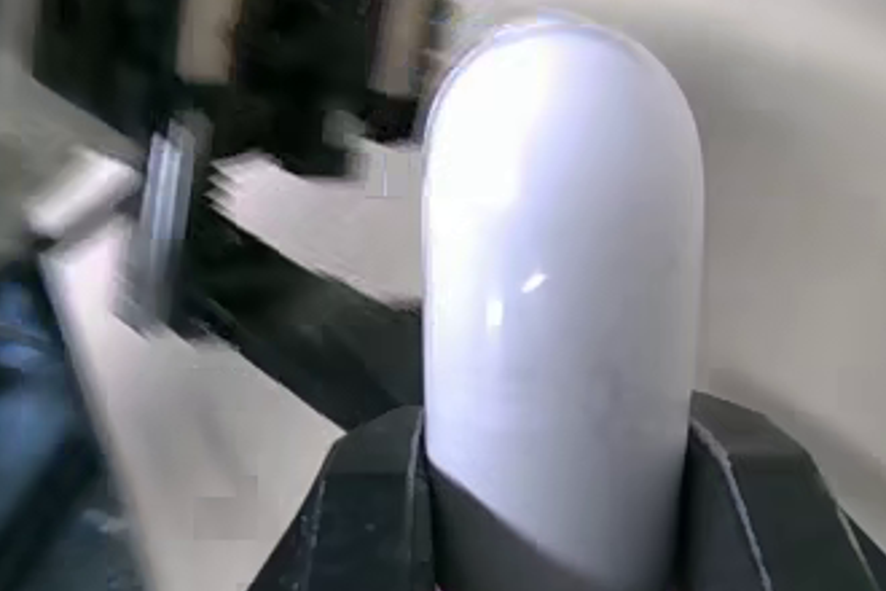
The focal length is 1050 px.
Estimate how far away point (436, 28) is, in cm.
16.6
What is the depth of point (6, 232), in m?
0.266
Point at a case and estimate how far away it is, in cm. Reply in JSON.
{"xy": [559, 299], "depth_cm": 7.5}
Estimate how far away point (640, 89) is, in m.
0.079
